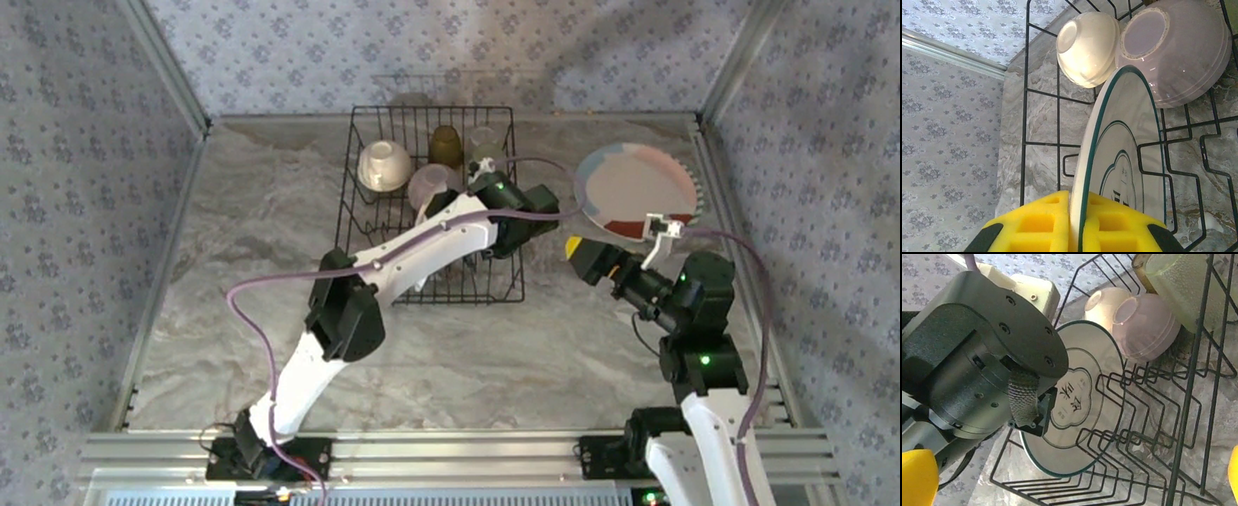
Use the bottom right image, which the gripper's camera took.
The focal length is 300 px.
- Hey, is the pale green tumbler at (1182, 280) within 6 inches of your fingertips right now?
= no
